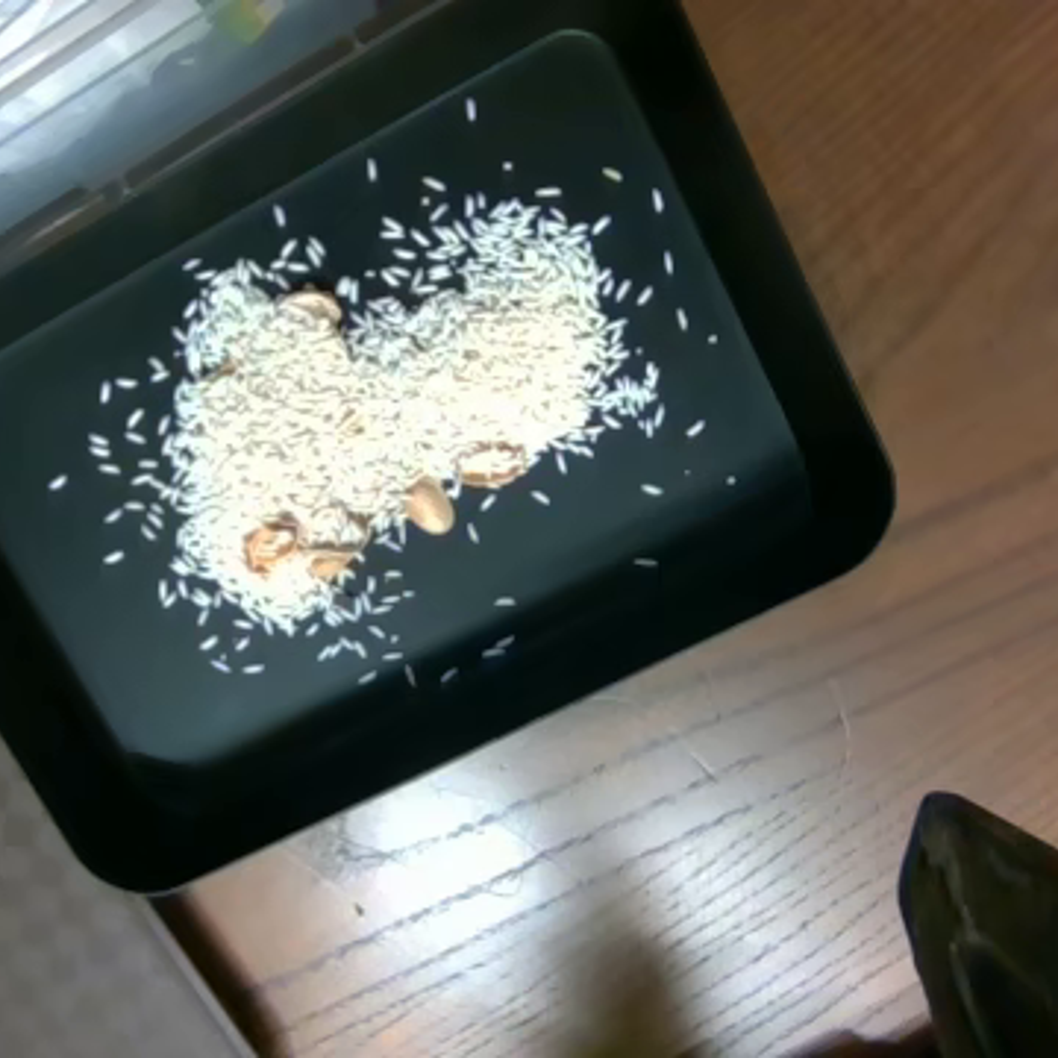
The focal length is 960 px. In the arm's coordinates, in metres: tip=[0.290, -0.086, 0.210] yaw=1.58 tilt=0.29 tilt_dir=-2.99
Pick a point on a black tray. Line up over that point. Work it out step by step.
Black tray: pixel (183, 759)
Where the gripper would land: (453, 536)
Offset right in the image ≈ -0.094 m
Offset up in the image ≈ -0.081 m
Image right, in the arm's axes = (cos(yaw), sin(yaw)) = (cos(1.58), sin(1.58)) = (-0.009, 1.000)
Image up, in the arm's axes = (-sin(yaw), cos(yaw)) = (-1.000, -0.009)
Move = offset right × image right + offset up × image up = -0.094 × (-0.009, 1.000) + (-0.081) × (-1.000, -0.009) = (0.082, -0.093) m
New position = tip + move = (0.290, -0.086) + (0.082, -0.093) = (0.372, -0.179) m
Distance to move = √(0.082² + (-0.093)²) = 0.124 m
Already lined up (within 0.02 m)? 0.124 ≥ 0.02, so no
